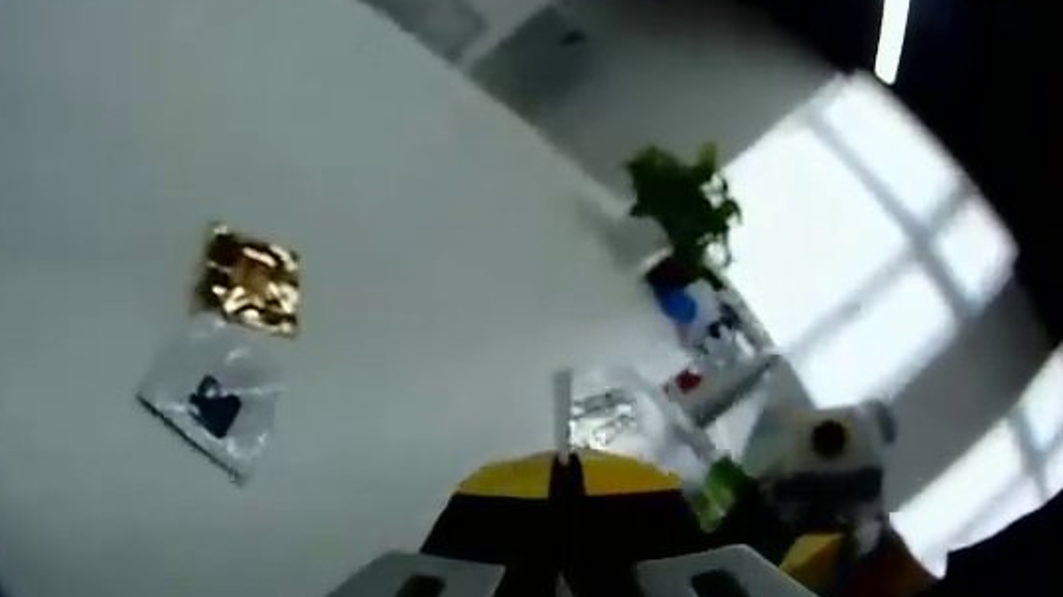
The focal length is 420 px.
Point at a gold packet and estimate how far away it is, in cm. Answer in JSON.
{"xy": [249, 278], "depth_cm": 18.4}
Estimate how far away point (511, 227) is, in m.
0.557
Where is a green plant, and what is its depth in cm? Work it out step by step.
Position in the image: (683, 196)
Opposite edges: (662, 150), (704, 256)
Size in pixels = sqrt((704 - 662)^2 + (256 - 150)^2) = 114 px
Actual size: about 31.0 cm
Depth = focal length * actual size / size in pixels = 420 * 31.0 / 114 = 114.2 cm
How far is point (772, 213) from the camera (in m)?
2.168
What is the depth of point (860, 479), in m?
0.186
